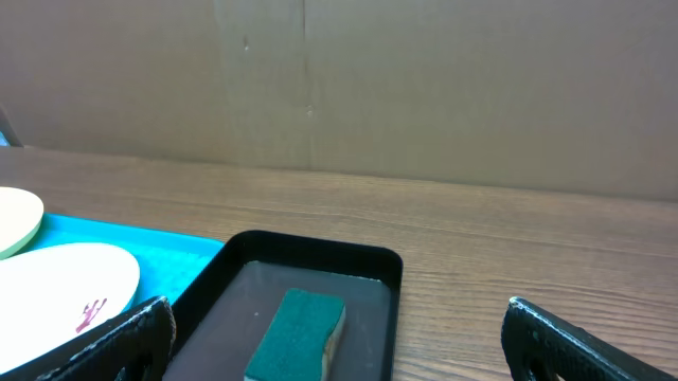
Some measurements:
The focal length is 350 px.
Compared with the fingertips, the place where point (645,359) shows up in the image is lower.
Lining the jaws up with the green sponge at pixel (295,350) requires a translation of 3.1 cm left and 14.6 cm down.
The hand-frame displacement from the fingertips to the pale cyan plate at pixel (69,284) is 28.3 cm left, 17.0 cm down and 21.2 cm forward.
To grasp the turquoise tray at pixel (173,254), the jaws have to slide left.
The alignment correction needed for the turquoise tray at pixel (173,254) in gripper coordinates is 19.8 cm left and 17.2 cm down.
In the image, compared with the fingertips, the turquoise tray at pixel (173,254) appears higher.
